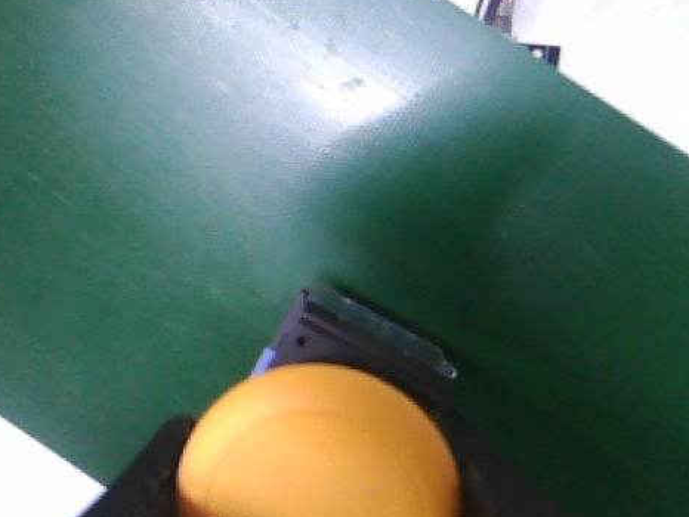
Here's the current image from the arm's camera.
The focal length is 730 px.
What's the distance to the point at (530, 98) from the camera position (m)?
0.169
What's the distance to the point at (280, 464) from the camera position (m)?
0.088
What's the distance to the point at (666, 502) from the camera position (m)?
0.178
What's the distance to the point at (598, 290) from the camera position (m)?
0.173
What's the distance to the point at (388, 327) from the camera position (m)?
0.149
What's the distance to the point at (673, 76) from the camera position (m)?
0.232
